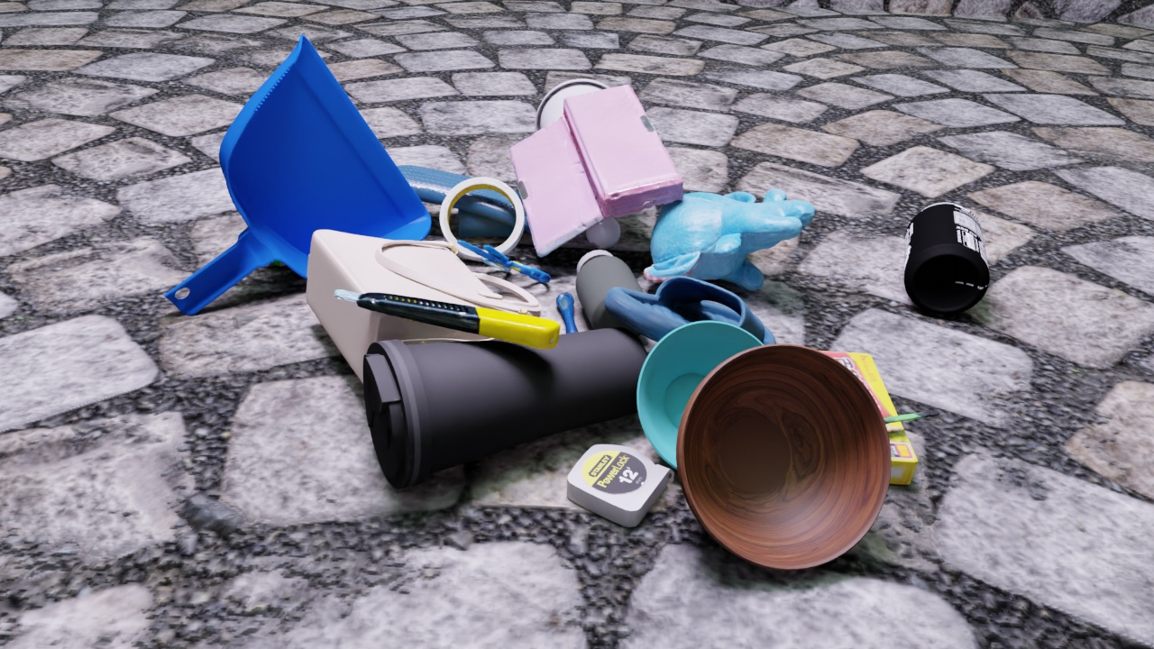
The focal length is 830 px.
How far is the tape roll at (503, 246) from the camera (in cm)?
92.7
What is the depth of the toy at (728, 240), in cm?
88.0
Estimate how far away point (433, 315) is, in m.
0.606
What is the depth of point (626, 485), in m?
0.597
